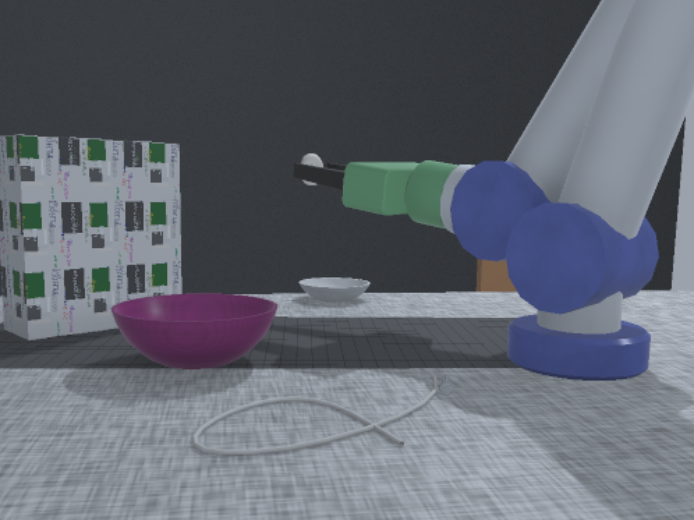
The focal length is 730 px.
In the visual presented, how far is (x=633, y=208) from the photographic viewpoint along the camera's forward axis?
0.595 m

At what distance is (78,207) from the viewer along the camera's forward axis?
2.410 ft

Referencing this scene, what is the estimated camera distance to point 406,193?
0.762 meters

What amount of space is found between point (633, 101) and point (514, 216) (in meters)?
0.144

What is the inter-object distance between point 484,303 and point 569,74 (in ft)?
1.358

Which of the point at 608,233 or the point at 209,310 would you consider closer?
the point at 608,233

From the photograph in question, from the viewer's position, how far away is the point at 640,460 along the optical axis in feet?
1.397

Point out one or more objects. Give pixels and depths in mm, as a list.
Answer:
- box (84, 229): 740 mm
- bowl (194, 336): 578 mm

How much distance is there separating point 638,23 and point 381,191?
0.933 ft

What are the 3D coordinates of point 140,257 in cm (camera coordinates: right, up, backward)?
(-21.9, 0.3, -78.4)

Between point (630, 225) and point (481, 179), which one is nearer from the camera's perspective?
point (630, 225)

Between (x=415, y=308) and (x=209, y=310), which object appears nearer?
(x=209, y=310)

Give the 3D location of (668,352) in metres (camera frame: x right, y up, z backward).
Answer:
(0.315, -0.090, -0.708)

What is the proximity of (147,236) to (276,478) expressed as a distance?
0.454 meters

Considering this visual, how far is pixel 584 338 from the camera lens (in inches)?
23.57

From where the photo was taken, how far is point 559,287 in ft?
1.988

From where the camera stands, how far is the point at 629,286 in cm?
62.8

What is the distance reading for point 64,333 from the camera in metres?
0.736
